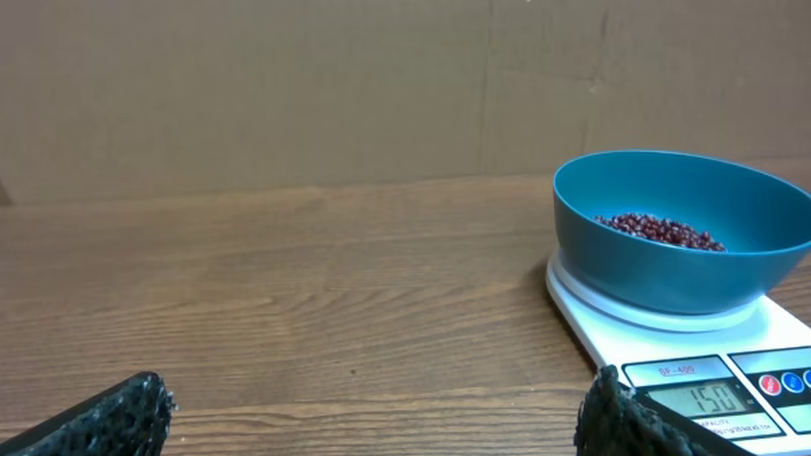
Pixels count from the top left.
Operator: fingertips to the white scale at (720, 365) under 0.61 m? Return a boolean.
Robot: true
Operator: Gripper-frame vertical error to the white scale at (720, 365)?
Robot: down 0.122 m
